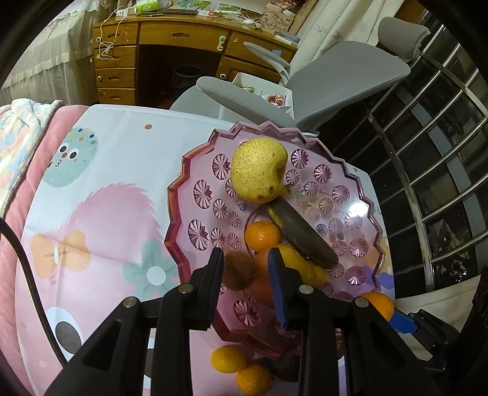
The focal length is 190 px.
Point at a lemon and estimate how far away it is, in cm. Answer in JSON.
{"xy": [226, 359], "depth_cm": 13.6}
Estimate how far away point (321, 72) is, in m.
0.480
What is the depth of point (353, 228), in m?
0.241
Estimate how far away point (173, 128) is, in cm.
26.9
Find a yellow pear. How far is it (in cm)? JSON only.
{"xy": [258, 165], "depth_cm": 17.6}
